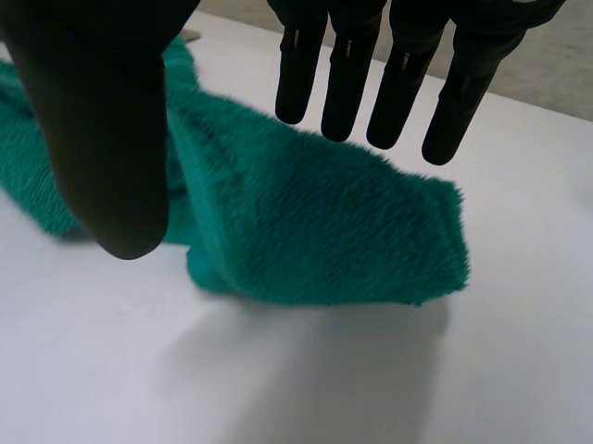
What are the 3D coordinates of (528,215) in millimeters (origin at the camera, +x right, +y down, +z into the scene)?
(186, -3, 286)

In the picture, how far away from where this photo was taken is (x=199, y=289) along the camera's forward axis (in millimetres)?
207

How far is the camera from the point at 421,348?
18.7 cm

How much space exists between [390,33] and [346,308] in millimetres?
574

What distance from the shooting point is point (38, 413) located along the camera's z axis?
0.158m

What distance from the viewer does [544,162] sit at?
377 millimetres

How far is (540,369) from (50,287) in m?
0.266

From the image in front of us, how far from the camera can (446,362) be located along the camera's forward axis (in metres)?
0.183

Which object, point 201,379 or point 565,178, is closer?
point 201,379

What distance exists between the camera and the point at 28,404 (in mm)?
160

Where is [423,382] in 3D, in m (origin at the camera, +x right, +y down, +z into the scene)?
(0.064, 0.080, 0.177)

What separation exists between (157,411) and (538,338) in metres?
0.199

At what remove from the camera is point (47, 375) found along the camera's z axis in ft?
0.554

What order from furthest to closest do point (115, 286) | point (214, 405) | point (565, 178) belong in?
point (565, 178)
point (115, 286)
point (214, 405)

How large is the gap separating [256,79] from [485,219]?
0.336 meters

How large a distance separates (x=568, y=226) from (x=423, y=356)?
188 mm

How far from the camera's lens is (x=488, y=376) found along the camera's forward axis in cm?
18.0

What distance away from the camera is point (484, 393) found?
0.575ft

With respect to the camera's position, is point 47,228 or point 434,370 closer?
point 434,370

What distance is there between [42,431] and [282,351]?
0.108 metres

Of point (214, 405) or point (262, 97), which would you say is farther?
point (262, 97)

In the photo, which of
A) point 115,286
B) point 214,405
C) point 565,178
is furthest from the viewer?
point 565,178

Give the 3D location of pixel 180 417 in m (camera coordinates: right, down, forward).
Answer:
(-0.050, 0.088, 0.160)
